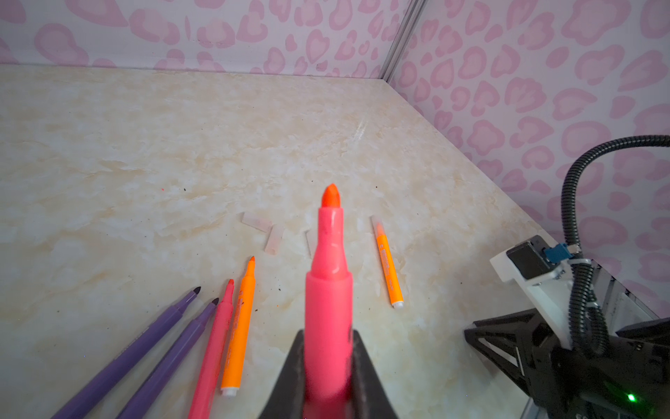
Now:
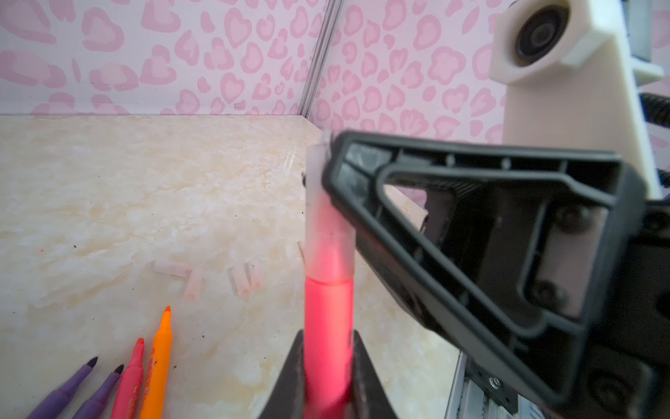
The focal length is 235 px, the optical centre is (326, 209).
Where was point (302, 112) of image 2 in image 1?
[383, 76]
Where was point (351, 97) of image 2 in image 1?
[445, 60]
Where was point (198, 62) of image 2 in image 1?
[288, 18]
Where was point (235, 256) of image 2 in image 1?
[310, 220]
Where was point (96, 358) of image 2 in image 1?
[200, 288]
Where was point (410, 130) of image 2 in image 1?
[517, 104]
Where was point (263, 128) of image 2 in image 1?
[343, 92]
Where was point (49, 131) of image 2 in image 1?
[167, 84]
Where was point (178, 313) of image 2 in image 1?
[260, 264]
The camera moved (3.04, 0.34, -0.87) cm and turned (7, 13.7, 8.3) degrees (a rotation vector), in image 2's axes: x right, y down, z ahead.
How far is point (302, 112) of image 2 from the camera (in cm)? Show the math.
In image 1: (383, 76)
Lens distortion: small, but non-square pixels can throw off triangulation
Estimated depth: about 88.5 cm
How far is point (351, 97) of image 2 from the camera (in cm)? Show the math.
In image 1: (445, 60)
Lens distortion: small, but non-square pixels can throw off triangulation
Estimated depth: about 78.3 cm
